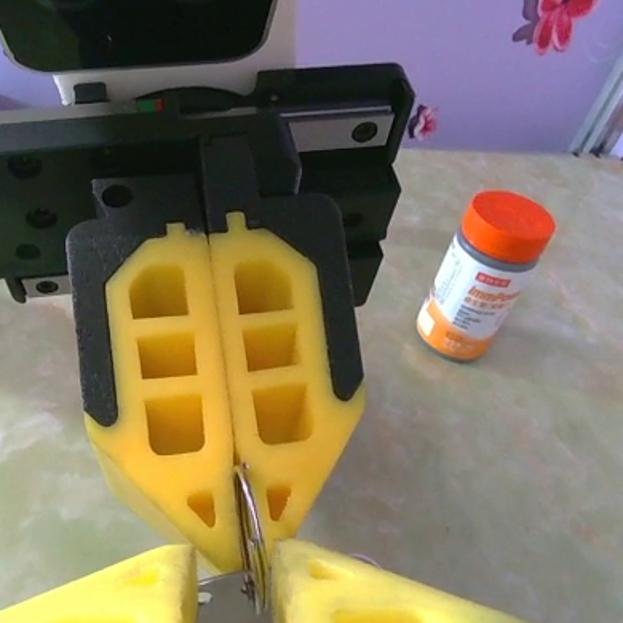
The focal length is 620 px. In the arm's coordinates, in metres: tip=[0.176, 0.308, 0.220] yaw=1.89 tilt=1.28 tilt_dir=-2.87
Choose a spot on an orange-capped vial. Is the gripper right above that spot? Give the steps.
Orange-capped vial: at (500, 240)
Spot straight below the gripper: below the picture
Gap right in the picture ≈ 0.177 m
Gap up in the picture ≈ 0.261 m
Picture right, in the arm's axes = (cos(yaw), sin(yaw)) = (cos(1.89), sin(1.89)) = (-0.314, 0.949)
Picture up, in the arm's axes = (-sin(yaw), cos(yaw)) = (-0.949, -0.314)
Move = gap right × picture right + gap up × picture up = 0.177 × (-0.314, 0.949) + 0.261 × (-0.949, -0.314) = (-0.303, 0.086) m
Target = tip + move = (0.176, 0.308) + (-0.303, 0.086) = (-0.127, 0.394) m
Length of the move = √((-0.303)² + 0.086²) = 0.315 m
Lined up (within 0.02 m)? 0.315 ≥ 0.02, so no
